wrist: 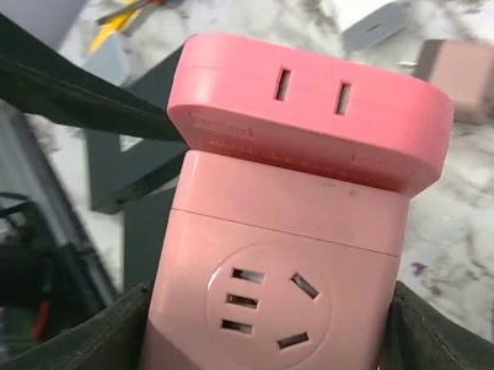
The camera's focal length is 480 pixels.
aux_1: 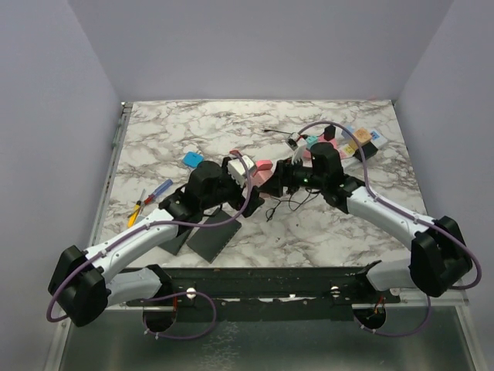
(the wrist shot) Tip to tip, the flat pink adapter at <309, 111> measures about 6.0 centimeters.
